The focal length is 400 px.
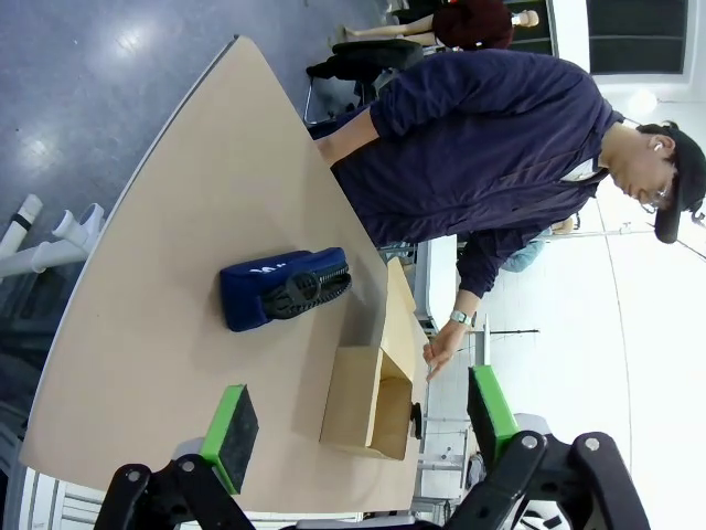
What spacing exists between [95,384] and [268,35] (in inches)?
85.07

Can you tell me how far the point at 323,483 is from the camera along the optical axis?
2.126 feet

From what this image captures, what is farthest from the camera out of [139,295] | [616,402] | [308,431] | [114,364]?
[616,402]

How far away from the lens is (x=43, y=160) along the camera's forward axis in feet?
2.841

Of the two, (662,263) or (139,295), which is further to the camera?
(662,263)

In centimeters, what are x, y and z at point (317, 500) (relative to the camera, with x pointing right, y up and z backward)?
(-6.5, -40.3, -62.0)

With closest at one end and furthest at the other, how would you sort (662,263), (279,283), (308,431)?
(279,283), (308,431), (662,263)

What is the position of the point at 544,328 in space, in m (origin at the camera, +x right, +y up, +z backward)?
(2.260, -0.684, -4.355)

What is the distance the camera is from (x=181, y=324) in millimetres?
394

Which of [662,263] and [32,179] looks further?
[662,263]

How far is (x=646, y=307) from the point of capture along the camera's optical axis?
388.4 cm

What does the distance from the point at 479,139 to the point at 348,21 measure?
9.716 ft

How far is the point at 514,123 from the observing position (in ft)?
2.226

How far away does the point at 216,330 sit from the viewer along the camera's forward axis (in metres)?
0.445

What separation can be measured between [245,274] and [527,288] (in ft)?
15.952

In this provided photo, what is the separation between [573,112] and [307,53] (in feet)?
7.034

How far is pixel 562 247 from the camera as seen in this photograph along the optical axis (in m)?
4.801

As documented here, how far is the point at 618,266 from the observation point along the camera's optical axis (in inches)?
170.07

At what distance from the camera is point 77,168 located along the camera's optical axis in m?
0.977

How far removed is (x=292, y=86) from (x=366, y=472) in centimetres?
205.9

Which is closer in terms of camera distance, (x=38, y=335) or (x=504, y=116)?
(x=504, y=116)

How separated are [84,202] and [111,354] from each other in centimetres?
96.4

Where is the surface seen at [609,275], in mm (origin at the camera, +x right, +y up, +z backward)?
(3204, -57, -4314)
